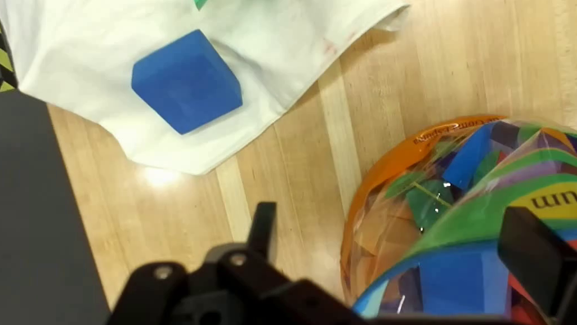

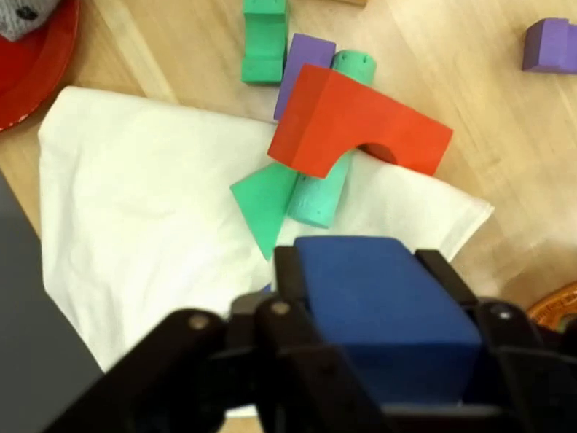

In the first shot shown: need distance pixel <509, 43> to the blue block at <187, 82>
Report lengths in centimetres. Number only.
31.6

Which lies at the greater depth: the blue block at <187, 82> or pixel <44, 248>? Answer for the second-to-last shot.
pixel <44, 248>

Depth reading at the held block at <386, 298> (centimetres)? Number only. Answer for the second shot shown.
13.5

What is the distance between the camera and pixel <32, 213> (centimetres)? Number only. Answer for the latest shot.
54.5

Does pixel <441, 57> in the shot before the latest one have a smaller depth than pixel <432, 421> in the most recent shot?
No

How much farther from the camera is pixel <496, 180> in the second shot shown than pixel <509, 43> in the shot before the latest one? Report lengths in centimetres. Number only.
10.1

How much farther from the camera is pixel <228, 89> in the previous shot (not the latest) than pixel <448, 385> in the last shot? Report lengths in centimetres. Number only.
28.5

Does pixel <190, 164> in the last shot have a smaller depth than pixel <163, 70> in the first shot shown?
No

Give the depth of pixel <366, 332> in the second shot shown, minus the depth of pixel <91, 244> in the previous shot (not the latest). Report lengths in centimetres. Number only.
-39.1

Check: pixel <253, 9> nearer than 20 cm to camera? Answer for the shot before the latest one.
No

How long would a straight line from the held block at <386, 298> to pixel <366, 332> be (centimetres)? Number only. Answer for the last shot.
1.7

